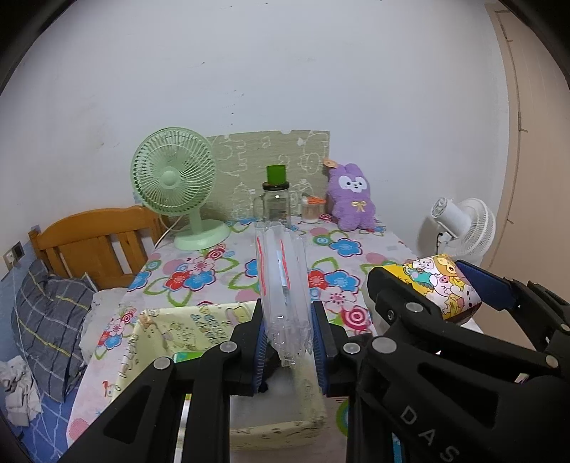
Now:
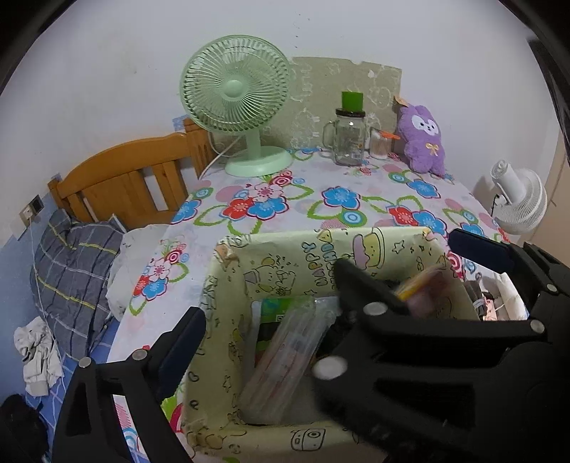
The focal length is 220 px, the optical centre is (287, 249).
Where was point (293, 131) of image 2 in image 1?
[232, 204]
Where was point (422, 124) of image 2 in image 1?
[349, 183]
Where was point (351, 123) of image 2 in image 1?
[276, 195]
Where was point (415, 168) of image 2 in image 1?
[342, 227]
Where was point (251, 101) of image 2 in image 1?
[184, 188]
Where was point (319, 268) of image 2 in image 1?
[208, 331]
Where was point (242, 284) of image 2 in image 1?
[161, 340]
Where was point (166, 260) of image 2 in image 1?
[122, 320]
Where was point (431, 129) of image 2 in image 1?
[358, 187]
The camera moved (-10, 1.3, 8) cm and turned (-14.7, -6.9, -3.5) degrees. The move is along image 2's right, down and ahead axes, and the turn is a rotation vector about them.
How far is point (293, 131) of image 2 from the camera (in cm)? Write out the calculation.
Match in image 1: (232, 204)
Lens distortion: too large to triangulate
Depth: about 57.7 cm
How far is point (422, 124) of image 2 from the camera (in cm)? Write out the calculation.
Match in image 1: (349, 183)
Lens distortion: too large to triangulate
Depth: about 44.4 cm
